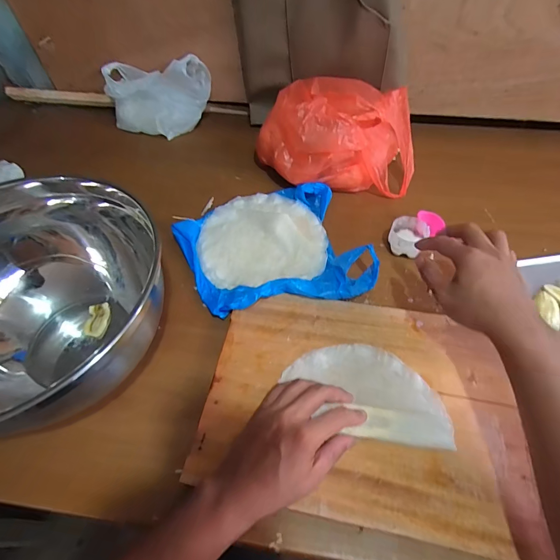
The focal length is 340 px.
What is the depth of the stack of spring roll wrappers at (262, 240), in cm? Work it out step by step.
Edge pixels: (197, 240), (327, 240)
Physical size ≈ 21.8 cm
Size in the image = 327 - 197 = 130 px
Distance = focal length × physical size / size in the image = 340 × 21.8 / 130 = 57.0 cm
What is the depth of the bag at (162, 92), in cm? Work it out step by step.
Edge pixels: (104, 91), (211, 91)
Physical size ≈ 23.2 cm
Size in the image = 211 - 104 = 107 px
Distance = focal length × physical size / size in the image = 340 × 23.2 / 107 = 73.7 cm
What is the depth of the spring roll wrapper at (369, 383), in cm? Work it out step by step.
Edge pixels: (324, 347), (452, 450)
Physical size ≈ 19.2 cm
Size in the image = √((452 - 324)² + (450 - 347)²) = 164 px
Distance = focal length × physical size / size in the image = 340 × 19.2 / 164 = 39.8 cm
